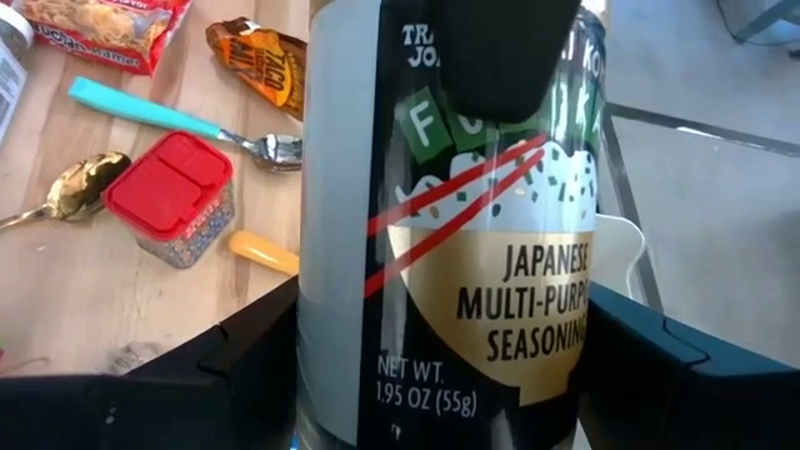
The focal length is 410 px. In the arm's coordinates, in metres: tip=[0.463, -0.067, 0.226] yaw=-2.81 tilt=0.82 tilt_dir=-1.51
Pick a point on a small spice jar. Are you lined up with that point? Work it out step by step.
Small spice jar: pixel (170, 195)
Spot straight below the gripper: (438, 292)
Offset right in the image ≈ -0.110 m
Offset up in the image ≈ 0.085 m
Image right, in the arm's axes = (cos(yaw), sin(yaw)) = (cos(-2.81), sin(-2.81)) = (-0.946, -0.326)
Image up, in the arm's axes = (-sin(yaw), cos(yaw)) = (0.326, -0.946)
Move = offset right · image right + offset up · image up = -0.110 · (-0.946, -0.326) + 0.085 · (0.326, -0.946) = (0.132, -0.045) m
New position = tip + move = (0.463, -0.067) + (0.132, -0.045) = (0.595, -0.112) m
Length of the move = √(0.132² + (-0.045)²) = 0.139 m
Lined up (within 0.02 m)? 0.139 ≥ 0.02, so no
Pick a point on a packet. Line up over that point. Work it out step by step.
Packet: pixel (263, 54)
Spot straight below the gripper: (438, 292)
Offset right in the image ≈ -0.080 m
Offset up in the image ≈ 0.241 m
Image right, in the arm's axes = (cos(yaw), sin(yaw)) = (cos(-2.81), sin(-2.81)) = (-0.946, -0.326)
Image up, in the arm's axes = (-sin(yaw), cos(yaw)) = (0.326, -0.946)
Move = offset right · image right + offset up · image up = -0.080 · (-0.946, -0.326) + 0.241 · (0.326, -0.946) = (0.154, -0.202) m
New position = tip + move = (0.463, -0.067) + (0.154, -0.202) = (0.617, -0.269) m
Length of the move = √(0.154² + (-0.202)²) = 0.254 m
Lined up already (within 0.02 m)? 0.254 ≥ 0.02, so no
